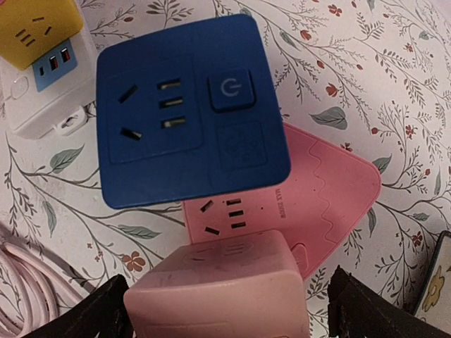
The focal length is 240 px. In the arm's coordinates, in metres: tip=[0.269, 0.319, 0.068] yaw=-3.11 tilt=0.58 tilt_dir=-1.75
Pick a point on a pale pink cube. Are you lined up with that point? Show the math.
Pale pink cube: at (218, 292)
Going straight down, the gripper lands at: (229, 290)
Gap right in the image ≈ -0.008 m
Gap up in the image ≈ 0.012 m
Image right, in the arm's axes = (cos(yaw), sin(yaw)) = (cos(-3.11), sin(-3.11)) = (-1.000, -0.032)
Image up, in the arm's axes = (-sin(yaw), cos(yaw)) = (0.032, -1.000)
Move = gap right * image right + gap up * image up = -0.008 * (-1.000, -0.032) + 0.012 * (0.032, -1.000) = (0.008, -0.012) m
New position = tip + move = (0.269, 0.319) + (0.008, -0.012) = (0.277, 0.307) m
Distance to move = sqrt(0.008^2 + (-0.012)^2) = 0.014 m
Lined up (within 0.02 m)? 0.014 < 0.02, so yes
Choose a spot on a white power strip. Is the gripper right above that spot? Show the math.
White power strip: at (46, 105)
Going straight down, the gripper lands at: (229, 290)
Gap right in the image ≈ -0.112 m
Gap up in the image ≈ 0.098 m
Image right, in the arm's axes = (cos(yaw), sin(yaw)) = (cos(-3.11), sin(-3.11)) = (-1.000, -0.032)
Image up, in the arm's axes = (-sin(yaw), cos(yaw)) = (0.032, -1.000)
Move = gap right * image right + gap up * image up = -0.112 * (-1.000, -0.032) + 0.098 * (0.032, -1.000) = (0.115, -0.094) m
New position = tip + move = (0.269, 0.319) + (0.115, -0.094) = (0.384, 0.225) m
Distance to move = sqrt(0.115^2 + (-0.094)^2) = 0.149 m
Lined up (within 0.02 m)? 0.149 >= 0.02, so no
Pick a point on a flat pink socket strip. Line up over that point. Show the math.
Flat pink socket strip: at (331, 186)
Going straight down, the gripper lands at: (229, 290)
Gap right in the image ≈ 0.058 m
Gap up in the image ≈ 0.044 m
Image right, in the arm's axes = (cos(yaw), sin(yaw)) = (cos(-3.11), sin(-3.11)) = (-1.000, -0.032)
Image up, in the arm's axes = (-sin(yaw), cos(yaw)) = (0.032, -1.000)
Move = gap right * image right + gap up * image up = 0.058 * (-1.000, -0.032) + 0.044 * (0.032, -1.000) = (-0.057, -0.046) m
New position = tip + move = (0.269, 0.319) + (-0.057, -0.046) = (0.212, 0.273) m
Distance to move = sqrt((-0.057)^2 + (-0.046)^2) = 0.073 m
Lined up to begin with (within 0.02 m)? 0.073 >= 0.02, so no
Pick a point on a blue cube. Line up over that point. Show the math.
Blue cube: at (187, 105)
Going straight down, the gripper lands at: (229, 290)
Gap right in the image ≈ -0.016 m
Gap up in the image ≈ 0.068 m
Image right, in the arm's axes = (cos(yaw), sin(yaw)) = (cos(-3.11), sin(-3.11)) = (-1.000, -0.032)
Image up, in the arm's axes = (-sin(yaw), cos(yaw)) = (0.032, -1.000)
Move = gap right * image right + gap up * image up = -0.016 * (-1.000, -0.032) + 0.068 * (0.032, -1.000) = (0.018, -0.067) m
New position = tip + move = (0.269, 0.319) + (0.018, -0.067) = (0.287, 0.252) m
Distance to move = sqrt(0.018^2 + (-0.067)^2) = 0.069 m
Lined up to begin with (within 0.02 m)? 0.069 >= 0.02, so no
